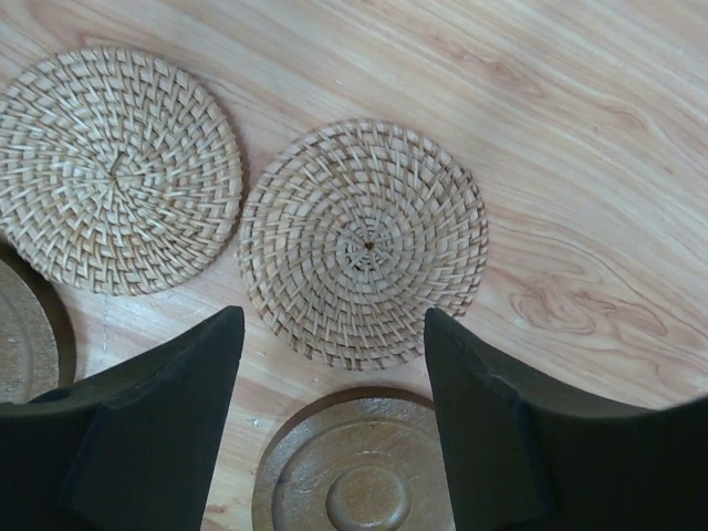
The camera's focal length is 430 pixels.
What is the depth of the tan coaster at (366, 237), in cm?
18.5
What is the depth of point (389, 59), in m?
0.175
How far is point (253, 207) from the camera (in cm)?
18.0
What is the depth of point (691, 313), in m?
0.207
